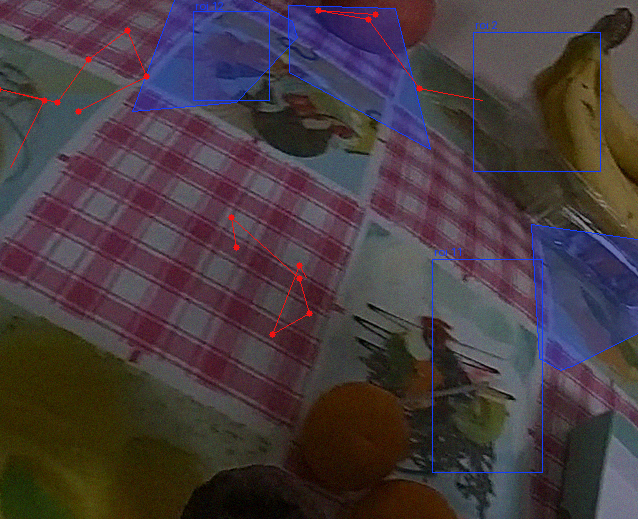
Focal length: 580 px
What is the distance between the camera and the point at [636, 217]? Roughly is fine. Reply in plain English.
Looks like 0.34 meters.
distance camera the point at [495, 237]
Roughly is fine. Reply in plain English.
Estimated at 0.33 meters.
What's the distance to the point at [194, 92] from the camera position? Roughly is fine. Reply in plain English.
Looks like 0.27 meters.
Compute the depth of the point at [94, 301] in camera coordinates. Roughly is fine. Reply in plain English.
Close to 0.19 meters.
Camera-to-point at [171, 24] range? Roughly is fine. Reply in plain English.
Roughly 0.29 meters.
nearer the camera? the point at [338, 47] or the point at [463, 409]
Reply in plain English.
The point at [463, 409] is closer to the camera.
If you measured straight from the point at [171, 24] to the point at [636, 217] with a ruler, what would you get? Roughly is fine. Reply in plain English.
About 0.30 meters, straight-line.
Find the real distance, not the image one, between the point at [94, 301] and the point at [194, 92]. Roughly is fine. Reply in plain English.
They're about 0.13 meters apart.
